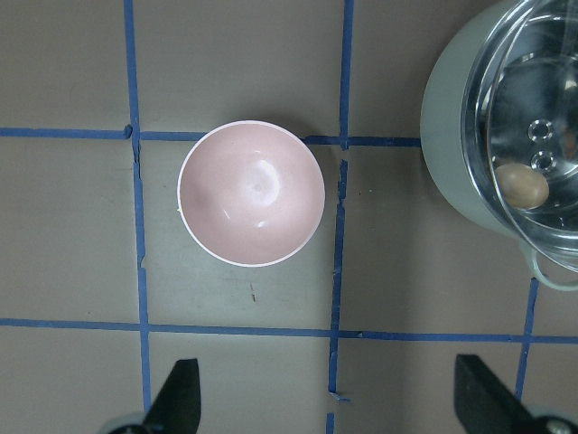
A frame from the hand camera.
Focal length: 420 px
(1) My camera shows the pink bowl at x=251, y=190; should I move up or down in this frame to point straight at it?
Solution: up
(2) The egg sideways from the fingers: how far (m)? Round it. Leave out the unit. Count right as positive.
Solution: +0.22
(3) Please state the horizontal and vertical adjustment that aligns the gripper's axis with the lid. In m, please. Round it. Leave out the unit. Positive means right and up.
Solution: (+0.23, +0.15)
